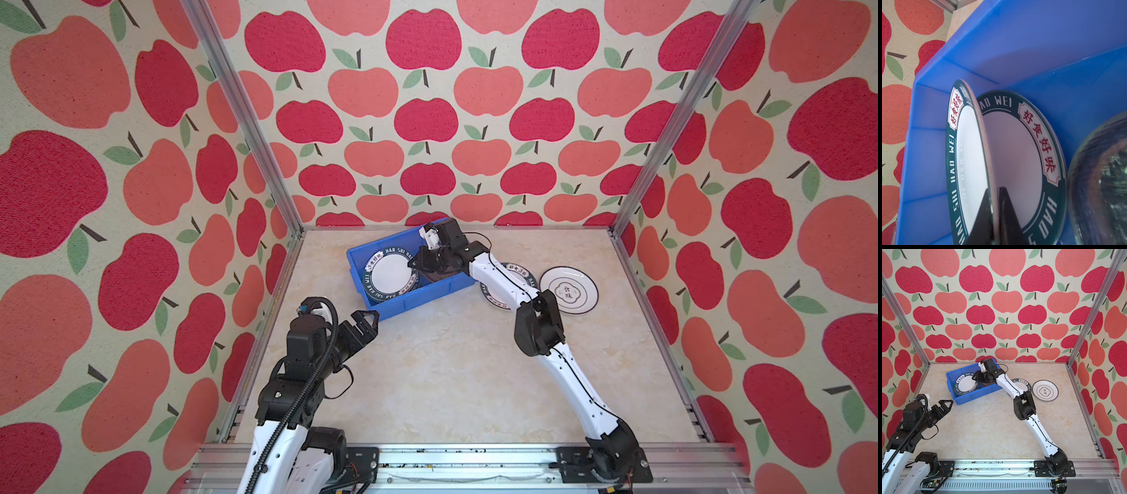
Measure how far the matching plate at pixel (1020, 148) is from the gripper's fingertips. 6.3 cm
